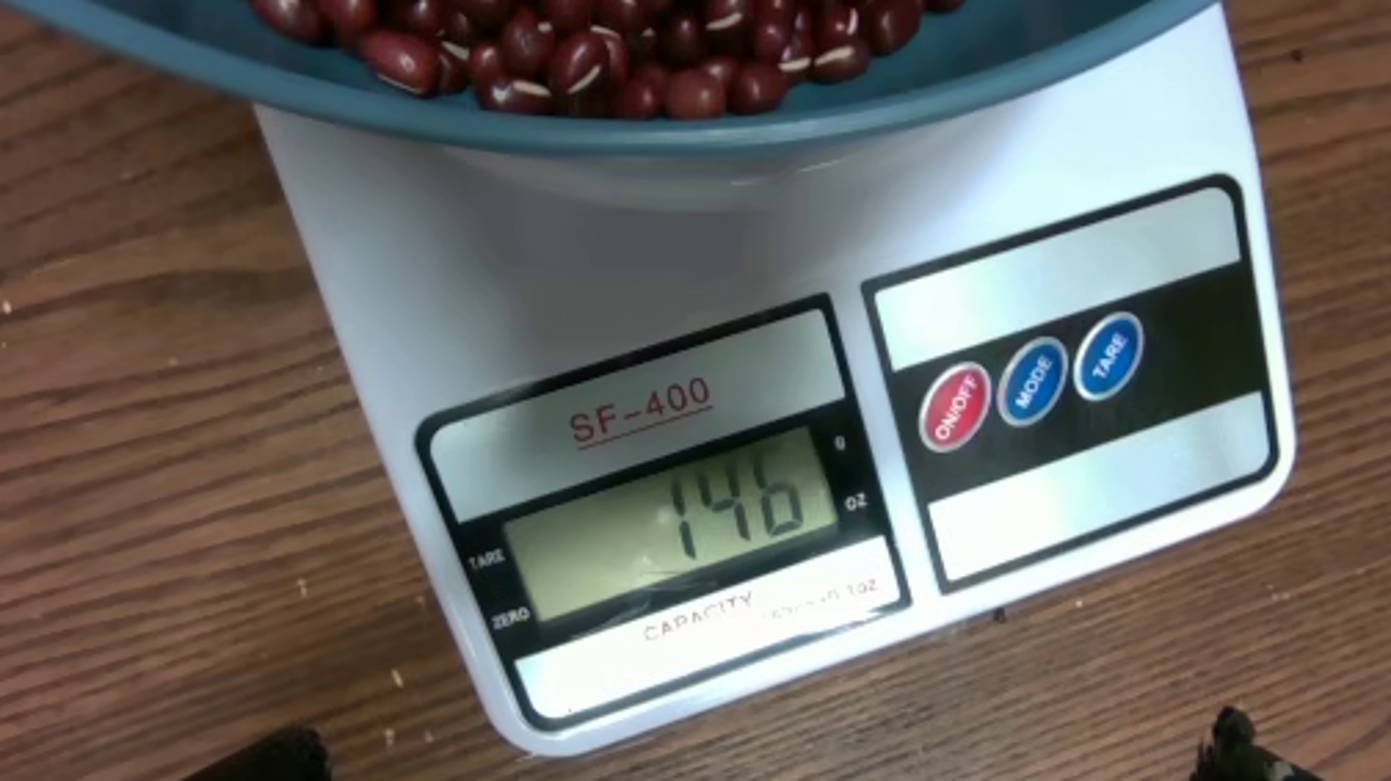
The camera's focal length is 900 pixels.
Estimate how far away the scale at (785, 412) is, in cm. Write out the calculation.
Real size ≈ 15.2 cm
Opposite edges: (376, 438), (1277, 309)
Apparent size = √((1277 - 376)² + (438 - 309)²) = 910 px
Depth = focal length · real size / apparent size = 900 · 15.2 / 910 = 15.0 cm
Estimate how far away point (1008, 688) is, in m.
0.177
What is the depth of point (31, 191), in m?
0.145
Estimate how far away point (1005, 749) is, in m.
0.178
